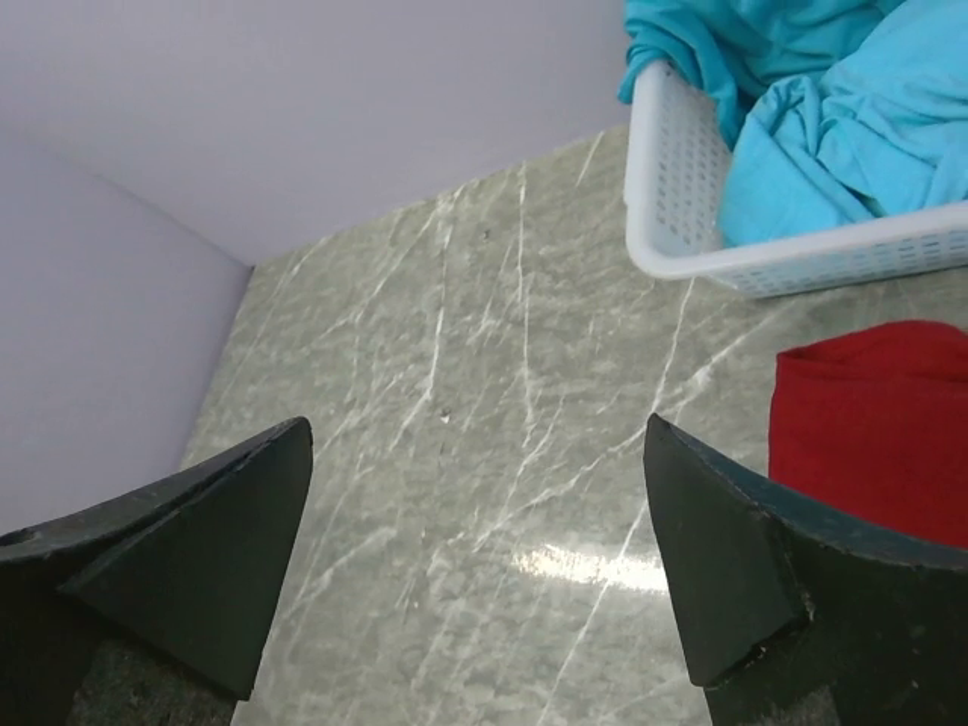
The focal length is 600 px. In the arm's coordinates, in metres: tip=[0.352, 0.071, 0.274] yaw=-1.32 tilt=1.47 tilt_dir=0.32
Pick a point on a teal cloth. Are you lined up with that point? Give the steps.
Teal cloth: at (731, 46)
Going straight down, the gripper lands at: (777, 598)
Offset right in the picture ~ 0.077 m, after correcting for the viewing angle (in raw pixels, the point is left of the landing spot)
Offset up in the picture ~ 0.355 m
Picture right, in the arm's axes = (cos(yaw), sin(yaw)) = (cos(-1.32), sin(-1.32)) = (0.248, -0.969)
Picture up, in the arm's axes = (-sin(yaw), cos(yaw)) = (0.969, 0.248)
Move = offset right * picture right + offset up * picture up = 0.077 * (0.248, -0.969) + 0.355 * (0.969, 0.248) = (0.363, 0.013) m
New position = tip + move = (0.352, 0.071) + (0.363, 0.013) = (0.715, 0.084) m
Length of the move = sqrt(0.363**2 + 0.013**2) = 0.363 m
Lined up (within 0.02 m)? 0.363 >= 0.02, so no
